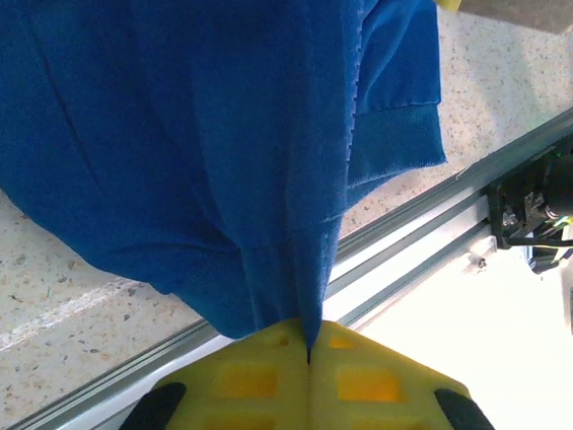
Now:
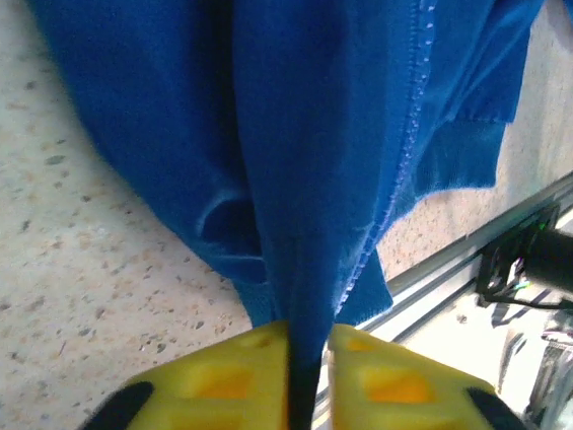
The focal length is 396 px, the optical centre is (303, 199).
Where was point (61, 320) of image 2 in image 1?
[38, 274]
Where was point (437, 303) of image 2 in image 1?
[439, 249]
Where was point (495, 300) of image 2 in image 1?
[517, 243]
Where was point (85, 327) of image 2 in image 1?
[58, 278]
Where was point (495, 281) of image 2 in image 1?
[508, 219]
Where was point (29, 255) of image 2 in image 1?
[2, 227]
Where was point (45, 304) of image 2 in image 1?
[22, 262]
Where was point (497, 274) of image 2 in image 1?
[510, 211]
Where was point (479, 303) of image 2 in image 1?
[499, 246]
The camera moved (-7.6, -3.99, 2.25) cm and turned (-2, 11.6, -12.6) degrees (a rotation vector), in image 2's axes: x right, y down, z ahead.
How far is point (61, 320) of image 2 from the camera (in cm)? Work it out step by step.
In image 1: (38, 274)
Lens distortion: small
With the camera's turn undone = (38, 274) rotated by (2, -11.6, 12.6) degrees = (-108, 192)
Shift in x = -108 − 61 = -169 px
Pixels from centre = -108 − 303 = -411 px
Depth = (focal length × move right − pixels from centre × move ahead) / shift = (396 × (-7.6) − (-411) × 2.25) / (-169) = (-3009.6 − (-924.75)) / (-169) = -2084.85 / (-169) = 12.3 cm
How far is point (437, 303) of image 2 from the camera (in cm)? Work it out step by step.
In image 1: (439, 249)
Lens distortion: small
With the camera's turn undone = (439, 249) rotated by (2, -11.6, 12.6) degrees = (343, 252)
Shift in x = 343 − 437 = -94 px
Pixels from centre = 343 − 303 = 40 px
Depth = (focal length × move right − pixels from centre × move ahead) / shift = (396 × (-7.6) − 40 × 2.25) / (-94) = (-3009.6 − 90) / (-94) = -3099.6 / (-94) = 33.0 cm
